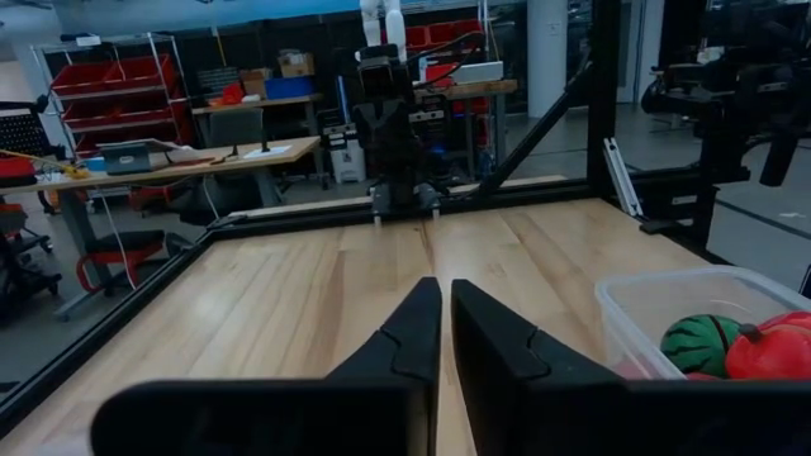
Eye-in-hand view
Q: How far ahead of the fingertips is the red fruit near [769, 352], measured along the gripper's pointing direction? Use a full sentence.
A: Depth-wise, along the approach, the red fruit near [769, 352] lies in front of the fingers by 9.9 centimetres.
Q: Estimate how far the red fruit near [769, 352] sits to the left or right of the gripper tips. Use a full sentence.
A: The arm's lateral step to align the jaws with the red fruit near [769, 352] is 19.5 centimetres to the right.
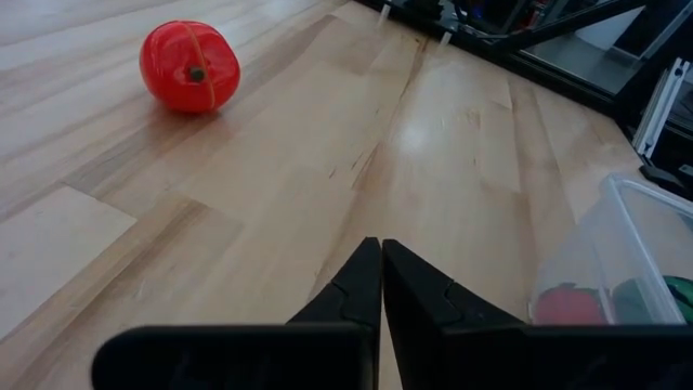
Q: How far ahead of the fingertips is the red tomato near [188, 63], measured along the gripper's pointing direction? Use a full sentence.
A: Depth-wise, along the approach, the red tomato near [188, 63] lies in front of the fingers by 13.0 centimetres.
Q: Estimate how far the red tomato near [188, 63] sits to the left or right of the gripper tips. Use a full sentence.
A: The arm's lateral step to align the jaws with the red tomato near [188, 63] is 10.8 centimetres to the left.
